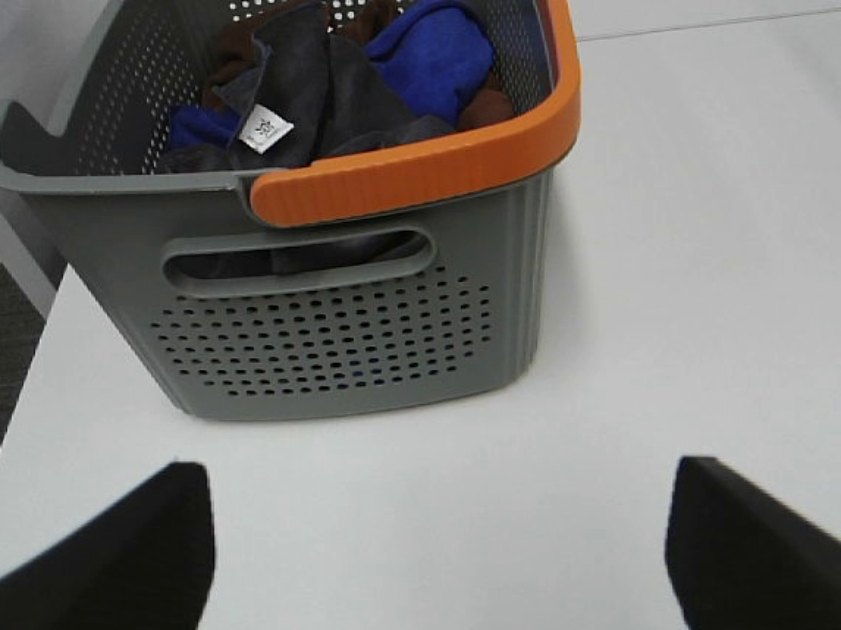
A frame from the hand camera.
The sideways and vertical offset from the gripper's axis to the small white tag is 10 cm to the left and 2 cm up.
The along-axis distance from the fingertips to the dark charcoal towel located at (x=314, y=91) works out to 39 cm.
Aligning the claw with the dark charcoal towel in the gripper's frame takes 7 cm to the left and 4 cm up.
